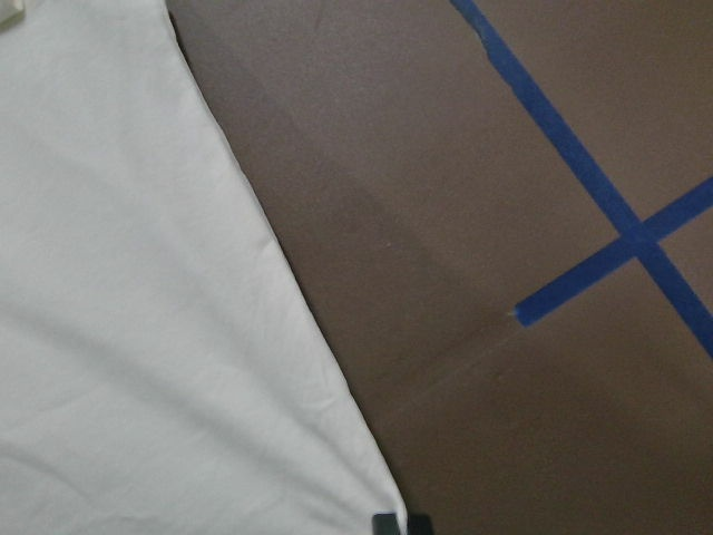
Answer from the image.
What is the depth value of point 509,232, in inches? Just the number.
9

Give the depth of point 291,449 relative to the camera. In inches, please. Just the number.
8

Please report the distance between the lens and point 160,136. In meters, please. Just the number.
0.24

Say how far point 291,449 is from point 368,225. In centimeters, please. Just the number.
10

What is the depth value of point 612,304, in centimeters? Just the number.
21

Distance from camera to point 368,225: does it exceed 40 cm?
No.

